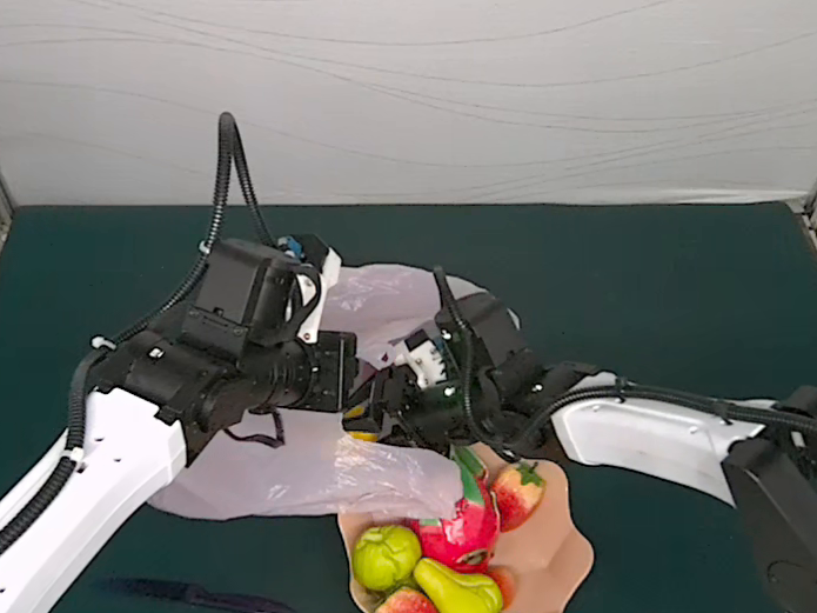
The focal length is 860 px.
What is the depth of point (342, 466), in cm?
75.3
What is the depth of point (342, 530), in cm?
86.4
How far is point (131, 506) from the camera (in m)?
0.523
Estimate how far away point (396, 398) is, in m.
0.810
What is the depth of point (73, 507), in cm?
48.3
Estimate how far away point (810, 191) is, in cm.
128.4
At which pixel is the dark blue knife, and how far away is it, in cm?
(263, 607), 87.2 cm
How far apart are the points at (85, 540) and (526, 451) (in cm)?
36.4
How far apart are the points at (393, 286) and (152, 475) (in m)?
0.514
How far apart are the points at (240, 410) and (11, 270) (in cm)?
75.4
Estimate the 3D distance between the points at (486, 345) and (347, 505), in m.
0.223
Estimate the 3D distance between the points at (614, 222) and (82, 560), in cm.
94.2
